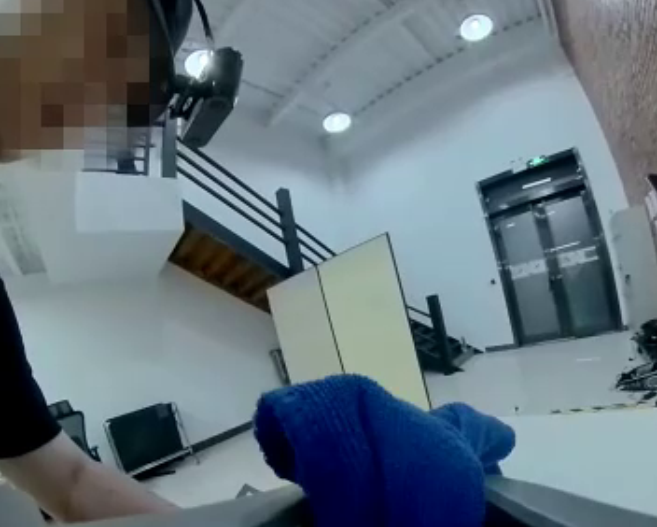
What's the depth to the spot at pixel 497,410?
Somewhere near 7.1 feet.
Tell me the distance between the camera and the spot at pixel 432,369.
The camera is 14.8 feet from the spot at pixel 432,369.
Give the depth of the spot at pixel 348,288 relative to the camera.
I'd say 9.6 feet.
